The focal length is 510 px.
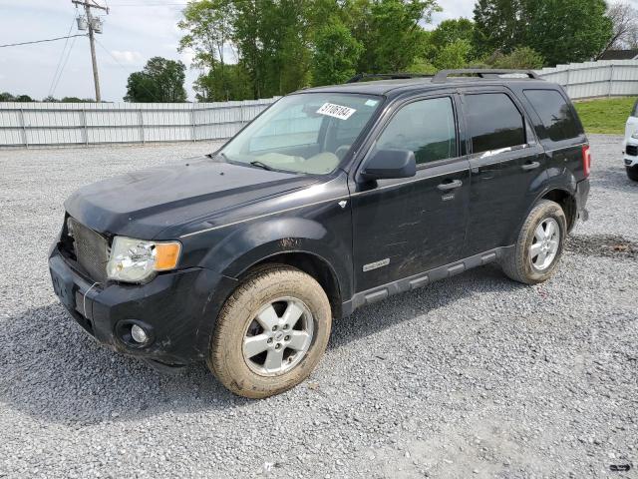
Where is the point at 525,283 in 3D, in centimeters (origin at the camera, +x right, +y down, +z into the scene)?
(197, 42, 489)

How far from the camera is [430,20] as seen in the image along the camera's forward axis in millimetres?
39062

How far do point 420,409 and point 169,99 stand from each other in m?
70.0

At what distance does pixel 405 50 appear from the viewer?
38062 millimetres

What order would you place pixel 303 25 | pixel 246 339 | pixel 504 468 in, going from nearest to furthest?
pixel 504 468
pixel 246 339
pixel 303 25

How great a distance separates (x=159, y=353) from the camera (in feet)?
9.41

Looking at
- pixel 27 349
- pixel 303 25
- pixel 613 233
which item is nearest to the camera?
pixel 27 349

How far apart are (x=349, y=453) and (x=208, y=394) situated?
40.6 inches

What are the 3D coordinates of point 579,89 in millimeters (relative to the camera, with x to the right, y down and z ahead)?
(12930, -7442, 25500)

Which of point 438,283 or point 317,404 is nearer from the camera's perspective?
point 317,404

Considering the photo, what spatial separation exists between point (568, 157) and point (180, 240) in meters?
3.83

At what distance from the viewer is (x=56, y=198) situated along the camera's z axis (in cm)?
973

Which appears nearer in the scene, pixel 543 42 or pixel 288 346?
pixel 288 346

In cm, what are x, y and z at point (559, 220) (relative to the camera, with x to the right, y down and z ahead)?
(228, -18, 488)

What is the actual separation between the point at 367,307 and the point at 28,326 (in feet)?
9.18

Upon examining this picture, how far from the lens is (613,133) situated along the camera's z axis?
18219 mm

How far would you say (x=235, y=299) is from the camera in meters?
2.92

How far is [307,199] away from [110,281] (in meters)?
1.24

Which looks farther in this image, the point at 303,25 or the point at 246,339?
the point at 303,25

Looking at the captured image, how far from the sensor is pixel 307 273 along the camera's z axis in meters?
3.33

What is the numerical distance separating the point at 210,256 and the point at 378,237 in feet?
4.03

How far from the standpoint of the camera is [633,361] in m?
3.54

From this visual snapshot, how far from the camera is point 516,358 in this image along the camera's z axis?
3619 mm
